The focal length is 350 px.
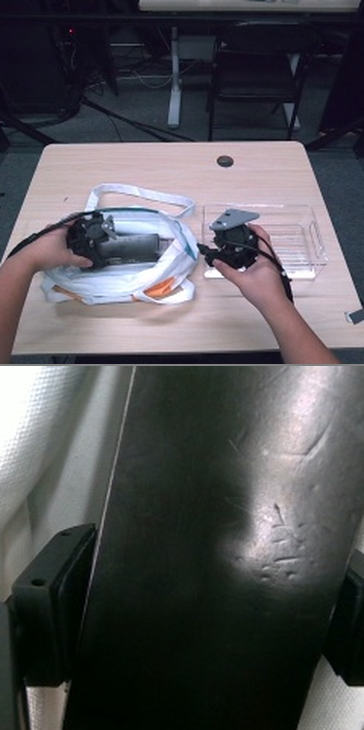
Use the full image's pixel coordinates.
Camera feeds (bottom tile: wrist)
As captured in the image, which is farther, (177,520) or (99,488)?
(99,488)

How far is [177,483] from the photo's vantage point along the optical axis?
2.50 inches

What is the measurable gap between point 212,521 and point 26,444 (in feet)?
0.17

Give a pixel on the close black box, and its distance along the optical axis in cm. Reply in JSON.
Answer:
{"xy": [217, 559], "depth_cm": 6.5}

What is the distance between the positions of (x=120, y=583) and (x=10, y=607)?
2.4 centimetres

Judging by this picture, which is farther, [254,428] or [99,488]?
[99,488]

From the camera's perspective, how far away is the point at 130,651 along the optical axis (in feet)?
0.22

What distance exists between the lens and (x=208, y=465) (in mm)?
63

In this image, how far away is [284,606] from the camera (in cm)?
6.7

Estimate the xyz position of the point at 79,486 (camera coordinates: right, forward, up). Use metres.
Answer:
(-0.037, 0.126, 0.022)

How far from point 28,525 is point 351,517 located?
0.09 m

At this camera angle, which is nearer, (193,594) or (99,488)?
(193,594)

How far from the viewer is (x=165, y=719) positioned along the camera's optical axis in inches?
2.72

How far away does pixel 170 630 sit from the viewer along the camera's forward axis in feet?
0.22

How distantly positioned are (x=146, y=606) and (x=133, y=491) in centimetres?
2.2

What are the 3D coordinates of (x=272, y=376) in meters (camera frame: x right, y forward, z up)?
(0.016, 0.061, 0.030)

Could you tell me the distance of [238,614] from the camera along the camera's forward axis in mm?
67

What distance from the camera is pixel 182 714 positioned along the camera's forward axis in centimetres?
6.9
